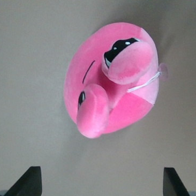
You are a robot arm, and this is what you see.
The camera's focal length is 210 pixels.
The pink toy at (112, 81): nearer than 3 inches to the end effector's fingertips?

no

